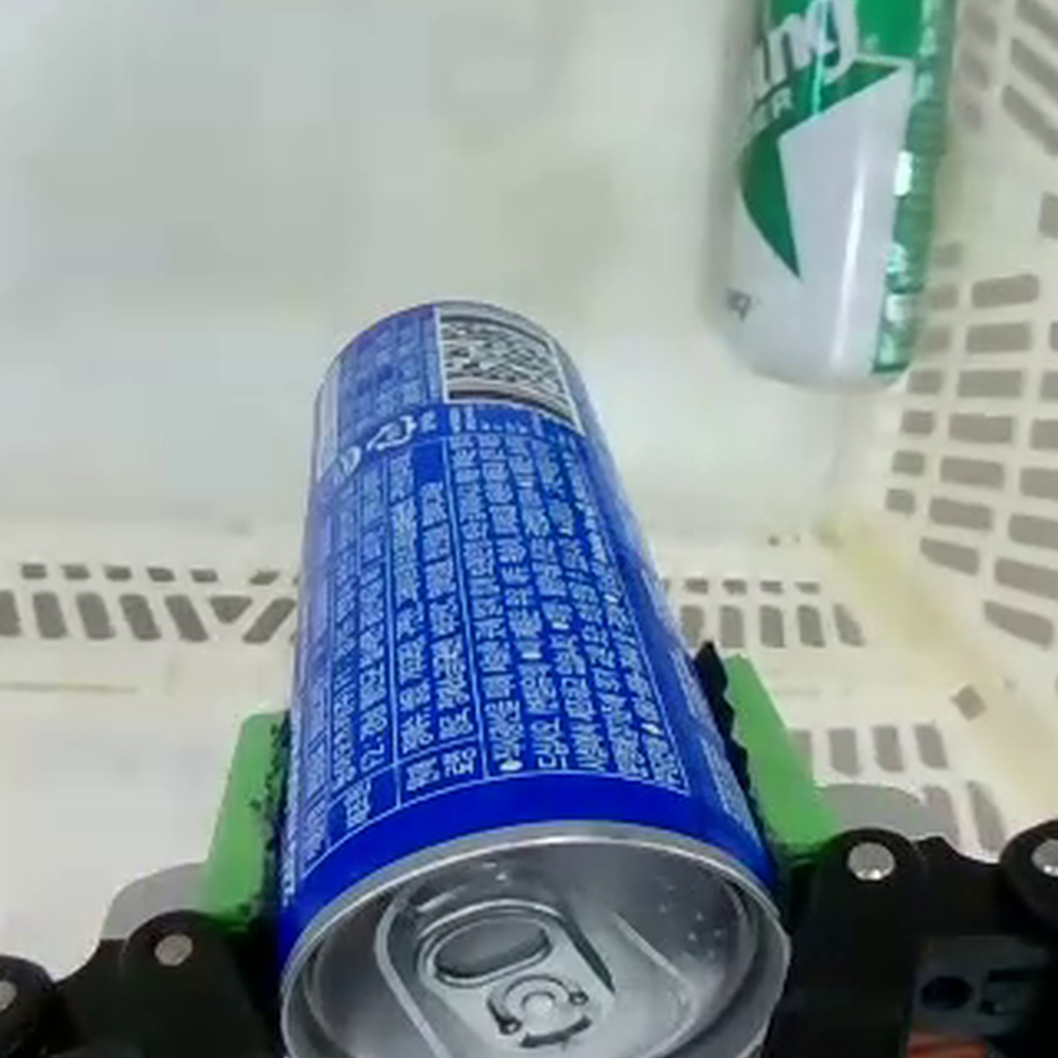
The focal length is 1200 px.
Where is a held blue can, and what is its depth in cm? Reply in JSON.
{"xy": [497, 699], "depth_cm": 11.4}
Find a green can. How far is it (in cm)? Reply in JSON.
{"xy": [838, 117], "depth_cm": 26.7}
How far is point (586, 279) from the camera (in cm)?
32.4
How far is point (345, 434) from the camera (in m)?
0.18
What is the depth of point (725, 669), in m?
0.14
